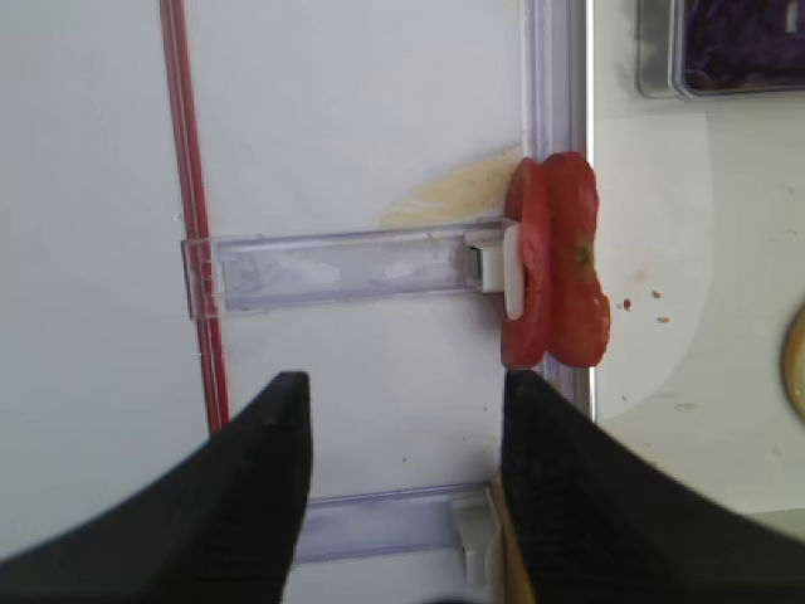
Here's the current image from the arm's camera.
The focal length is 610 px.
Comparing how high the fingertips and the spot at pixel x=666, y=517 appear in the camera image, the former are higher.
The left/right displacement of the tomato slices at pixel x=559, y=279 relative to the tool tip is 6 cm to the right.
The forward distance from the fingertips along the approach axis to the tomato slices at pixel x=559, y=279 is 13 cm.
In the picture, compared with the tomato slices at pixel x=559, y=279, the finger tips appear lower.
